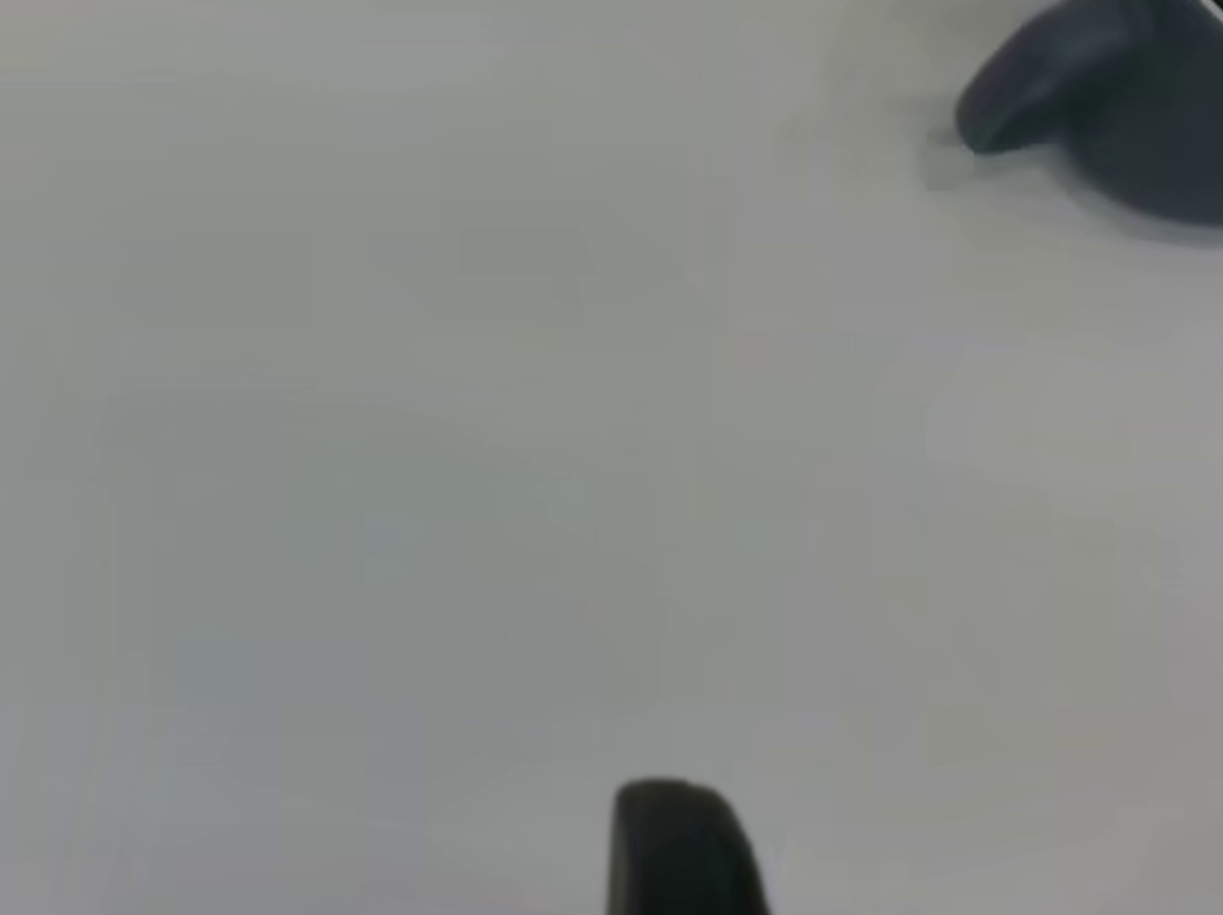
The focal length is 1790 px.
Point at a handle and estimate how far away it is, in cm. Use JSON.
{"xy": [1071, 48], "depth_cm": 47.3}
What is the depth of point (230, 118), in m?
0.548
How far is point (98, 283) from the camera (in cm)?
53.4
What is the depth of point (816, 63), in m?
0.545
